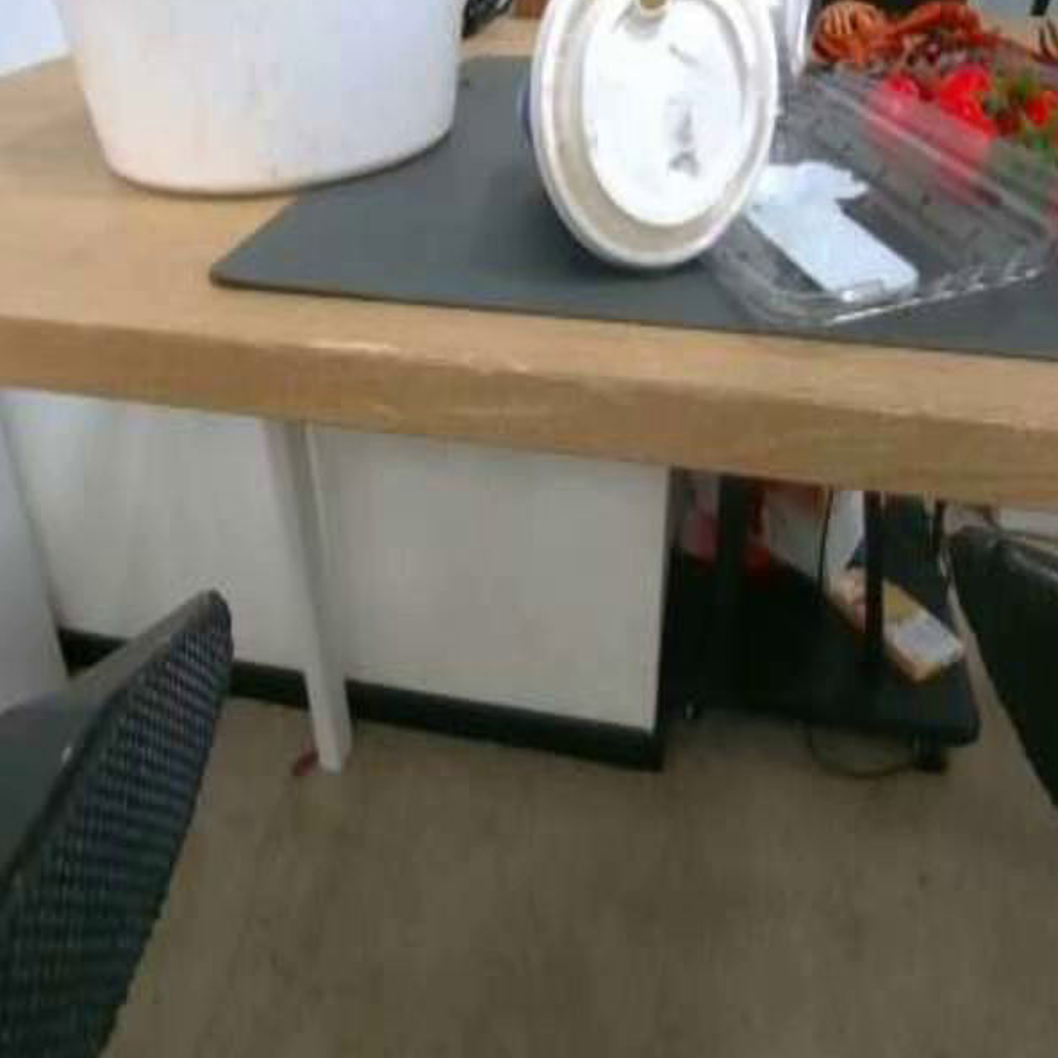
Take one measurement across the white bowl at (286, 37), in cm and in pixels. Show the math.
True size ≈ 18.2 cm
Endpoints: (72, 50), (458, 28)
Size in pixels = √((458 - 72)² + (50 - 28)²) = 387 px
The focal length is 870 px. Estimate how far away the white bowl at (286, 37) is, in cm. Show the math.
Distance = focal length · true size / size in pixels = 870 · 18.2 / 387 = 40.9 cm
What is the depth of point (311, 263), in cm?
34.3
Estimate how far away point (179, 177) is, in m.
0.41
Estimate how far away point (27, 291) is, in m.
0.34
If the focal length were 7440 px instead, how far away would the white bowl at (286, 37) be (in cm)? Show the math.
Distance = focal length · true size / size in pixels = 7440 · 18.2 / 387 = 349.9 cm
